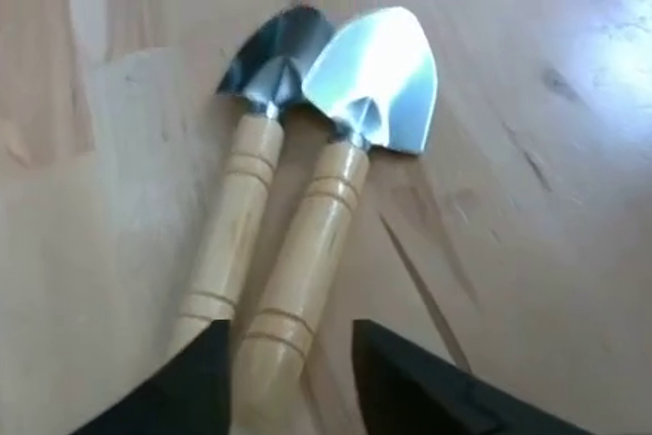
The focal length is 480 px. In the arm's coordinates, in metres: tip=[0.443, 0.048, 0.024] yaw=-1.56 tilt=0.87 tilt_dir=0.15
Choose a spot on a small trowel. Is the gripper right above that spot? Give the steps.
Small trowel: pixel (274, 61)
Where the gripper would land: (311, 382)
Error right in the image ≈ -0.006 m
Error up in the image ≈ 0.106 m
Image right, in the arm's axes = (cos(yaw), sin(yaw)) = (cos(-1.56), sin(-1.56)) = (0.011, -1.000)
Image up, in the arm's axes = (-sin(yaw), cos(yaw)) = (1.000, 0.011)
Move = error right × image right + error up × image up = -0.006 × (0.011, -1.000) + 0.106 × (1.000, 0.011) = (0.106, 0.007) m
Target = tip + move = (0.443, 0.048) + (0.106, 0.007) = (0.549, 0.055) m
Length of the move = √(0.106² + 0.007²) = 0.106 m
Lined up (within 0.02 m)? 0.106 ≥ 0.02, so no
